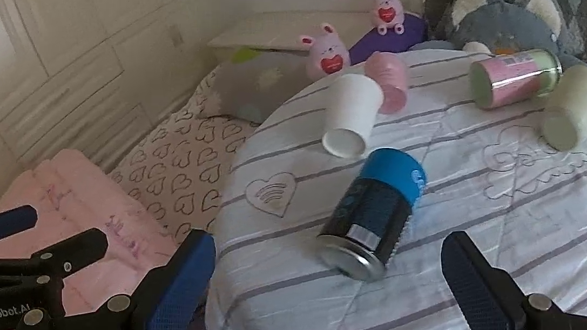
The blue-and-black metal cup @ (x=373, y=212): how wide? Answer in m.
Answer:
It measures about 0.058 m.
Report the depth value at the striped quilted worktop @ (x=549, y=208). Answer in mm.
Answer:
Roughly 280 mm.
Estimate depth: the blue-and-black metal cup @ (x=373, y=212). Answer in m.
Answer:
The blue-and-black metal cup @ (x=373, y=212) sits about 0.262 m away.
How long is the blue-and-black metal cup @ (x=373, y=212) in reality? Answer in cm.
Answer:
It's about 12.3 cm long.
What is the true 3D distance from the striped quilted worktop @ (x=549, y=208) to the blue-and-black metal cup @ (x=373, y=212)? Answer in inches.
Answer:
~7.5 in
